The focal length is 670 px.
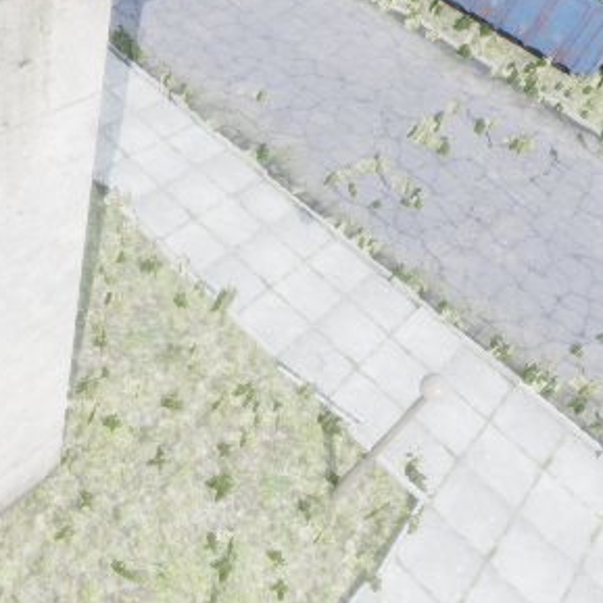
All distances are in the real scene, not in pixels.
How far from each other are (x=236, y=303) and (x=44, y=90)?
8242mm

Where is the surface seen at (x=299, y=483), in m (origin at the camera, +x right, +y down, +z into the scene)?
(-0.12, 2.50, 10.36)

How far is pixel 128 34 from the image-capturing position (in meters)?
14.5

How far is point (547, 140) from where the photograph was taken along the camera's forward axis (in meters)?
17.6

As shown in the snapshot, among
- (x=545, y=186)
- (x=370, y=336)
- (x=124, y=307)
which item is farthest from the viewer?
(x=545, y=186)

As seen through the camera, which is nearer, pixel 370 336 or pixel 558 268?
pixel 370 336

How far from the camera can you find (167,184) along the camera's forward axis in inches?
509

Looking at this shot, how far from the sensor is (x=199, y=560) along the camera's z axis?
943cm

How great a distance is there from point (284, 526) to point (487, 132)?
11292 millimetres

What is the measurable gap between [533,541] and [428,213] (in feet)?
20.9

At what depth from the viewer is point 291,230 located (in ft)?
43.5

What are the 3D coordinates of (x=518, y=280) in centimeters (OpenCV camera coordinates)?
(420, -56, 1438)

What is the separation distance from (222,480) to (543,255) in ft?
28.9

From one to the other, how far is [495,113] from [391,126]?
10.9ft

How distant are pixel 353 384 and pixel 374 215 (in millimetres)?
4043

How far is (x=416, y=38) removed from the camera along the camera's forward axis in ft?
62.4

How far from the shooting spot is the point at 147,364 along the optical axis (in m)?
10.7

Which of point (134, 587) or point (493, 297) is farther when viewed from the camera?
point (493, 297)

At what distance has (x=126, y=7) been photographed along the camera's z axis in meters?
15.9

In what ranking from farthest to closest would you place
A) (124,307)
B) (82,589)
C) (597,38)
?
1. (597,38)
2. (124,307)
3. (82,589)

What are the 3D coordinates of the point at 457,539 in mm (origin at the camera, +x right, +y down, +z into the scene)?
(2099, 3241, 10854)

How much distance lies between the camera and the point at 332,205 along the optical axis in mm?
14017

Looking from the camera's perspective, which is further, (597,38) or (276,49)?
(597,38)
